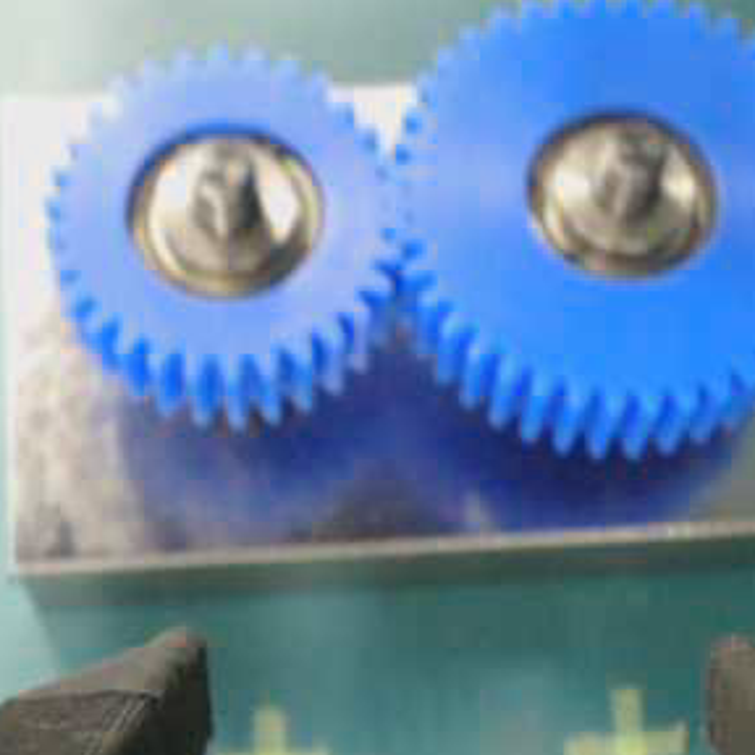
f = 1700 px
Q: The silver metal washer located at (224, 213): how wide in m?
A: 0.033 m
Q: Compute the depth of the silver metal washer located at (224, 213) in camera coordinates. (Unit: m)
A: 0.286 m
